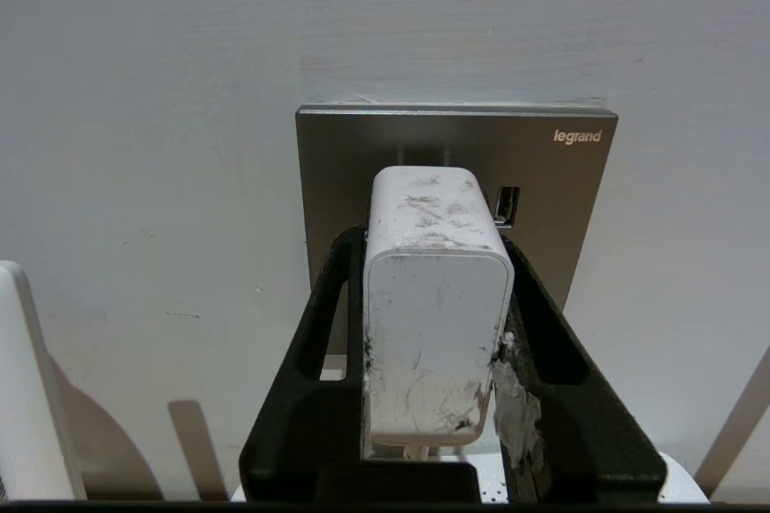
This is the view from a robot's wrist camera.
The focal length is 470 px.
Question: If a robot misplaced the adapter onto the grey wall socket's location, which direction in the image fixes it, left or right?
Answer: left

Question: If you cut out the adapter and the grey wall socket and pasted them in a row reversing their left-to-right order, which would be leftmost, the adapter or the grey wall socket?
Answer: the grey wall socket

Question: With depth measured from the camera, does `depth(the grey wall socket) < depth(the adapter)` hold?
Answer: no

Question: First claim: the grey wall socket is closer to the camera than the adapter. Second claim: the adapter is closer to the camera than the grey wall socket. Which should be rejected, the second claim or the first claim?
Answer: the first claim

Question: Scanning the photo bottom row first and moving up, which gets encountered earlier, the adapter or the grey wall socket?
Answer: the adapter

